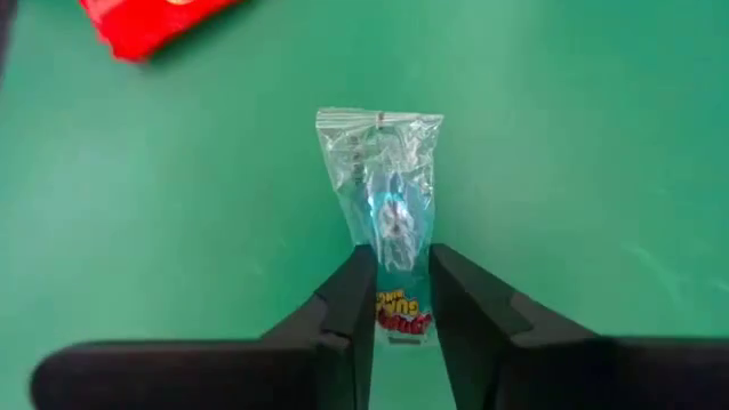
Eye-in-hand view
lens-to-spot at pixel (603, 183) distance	5.1 in.
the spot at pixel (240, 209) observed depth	5.6 in.
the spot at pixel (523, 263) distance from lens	5.2 in.
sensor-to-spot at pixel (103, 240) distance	5.8 in.
